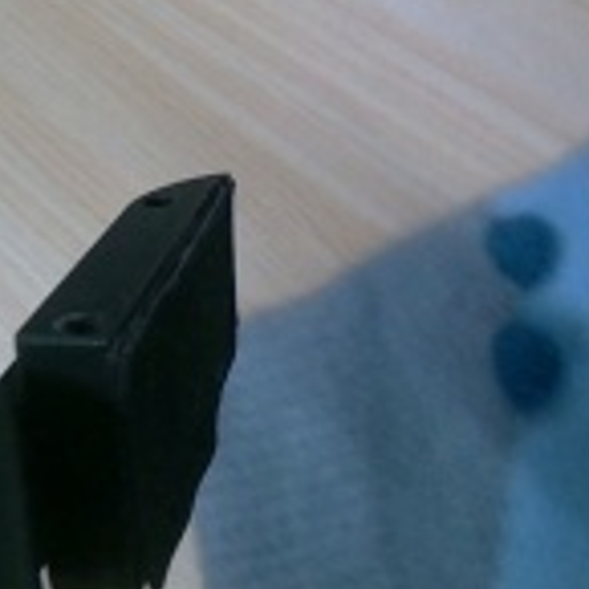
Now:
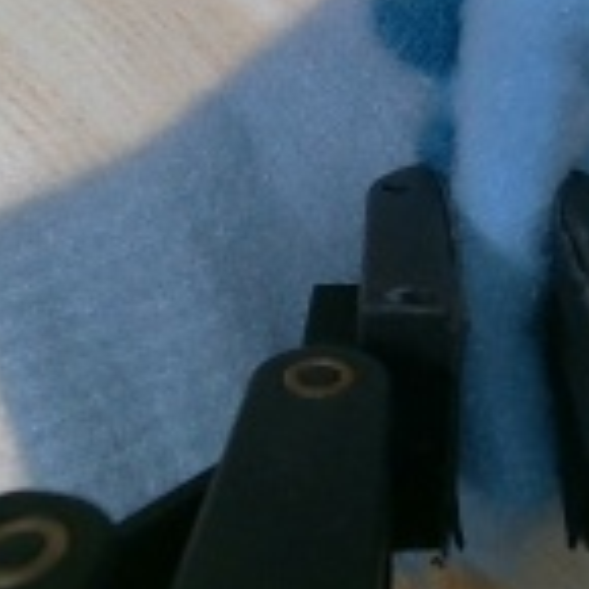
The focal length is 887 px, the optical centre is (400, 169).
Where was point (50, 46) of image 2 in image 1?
hidden
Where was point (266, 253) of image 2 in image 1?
[368, 384]
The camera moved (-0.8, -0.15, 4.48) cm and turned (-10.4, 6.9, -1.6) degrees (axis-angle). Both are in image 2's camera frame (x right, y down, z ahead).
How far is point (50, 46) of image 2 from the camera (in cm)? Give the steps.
Same point in image 1: hidden, so can't triangulate
Depth by eye ≈ 11.9 cm
